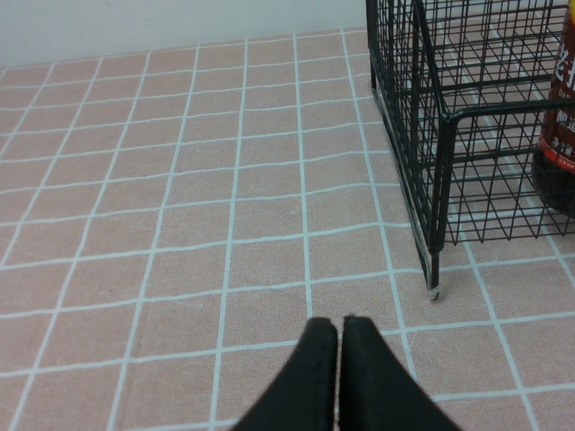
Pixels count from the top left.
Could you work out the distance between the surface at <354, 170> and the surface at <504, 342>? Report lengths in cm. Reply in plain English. Straight-line distance, the surface at <354, 170> to the surface at <504, 342>: 16.2 centimeters.
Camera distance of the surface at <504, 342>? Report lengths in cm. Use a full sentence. Measured from the camera, the surface at <504, 342> is 26.0 centimeters away.
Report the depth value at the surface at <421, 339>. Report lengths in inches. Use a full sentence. In this image, the depth of the surface at <421, 339> is roughly 10.6 inches.
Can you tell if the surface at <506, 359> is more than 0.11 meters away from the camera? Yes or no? yes
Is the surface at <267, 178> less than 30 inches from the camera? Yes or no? yes
